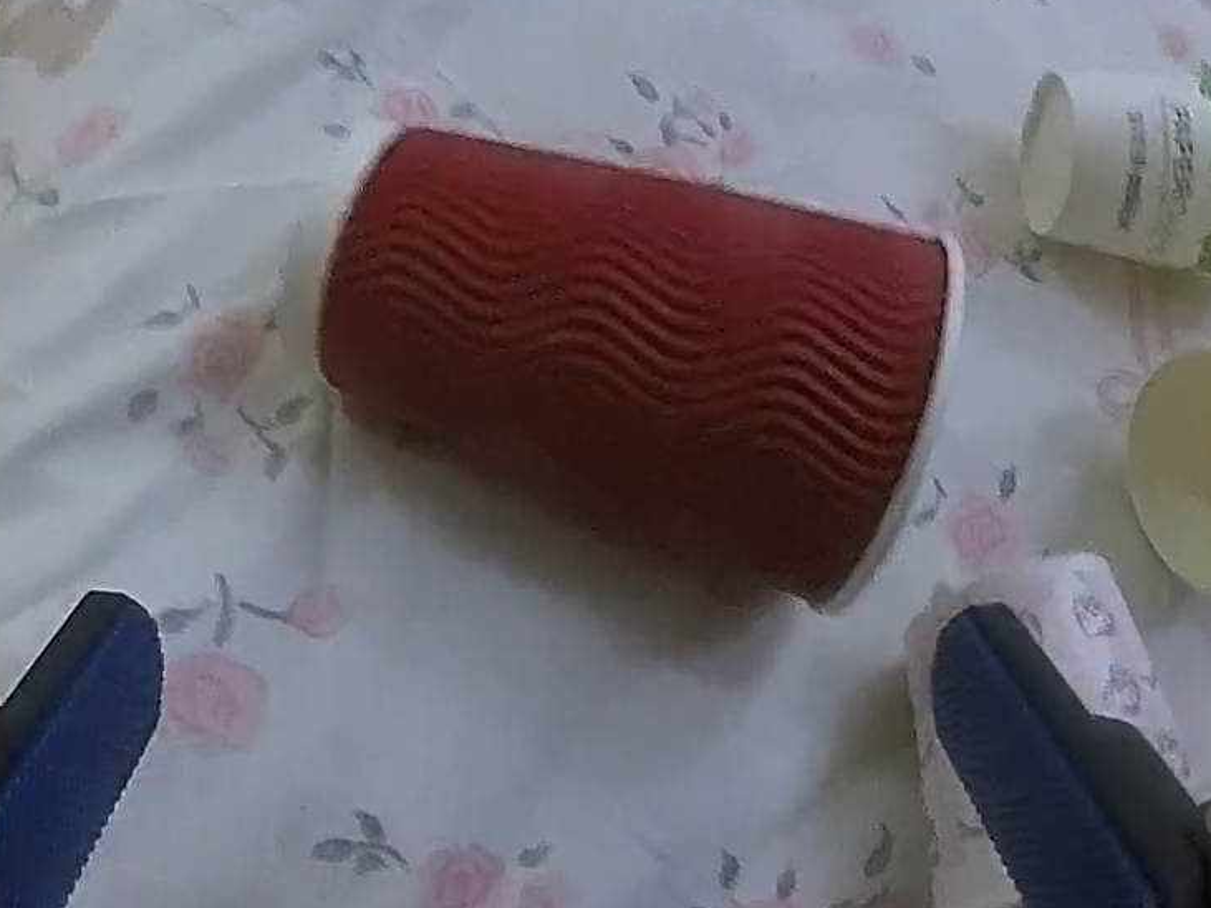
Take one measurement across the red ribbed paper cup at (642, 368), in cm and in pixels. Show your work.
Real size ≈ 12.3 cm
Endpoints: (321, 296), (945, 437)
Size in the image = √((945 − 321)² + (437 − 296)²) = 640 px
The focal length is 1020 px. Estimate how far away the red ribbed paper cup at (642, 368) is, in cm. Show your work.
Distance from the camera = focal length × real size ÷ size in the image = 1020 × 12.3 ÷ 640 = 19.6 cm
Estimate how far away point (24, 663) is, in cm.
17.9
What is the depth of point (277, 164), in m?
0.256
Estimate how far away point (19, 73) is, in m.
0.254
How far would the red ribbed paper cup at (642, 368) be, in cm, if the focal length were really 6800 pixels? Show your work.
Distance from the camera = focal length × real size ÷ size in the image = 6800 × 12.3 ÷ 640 = 130.7 cm
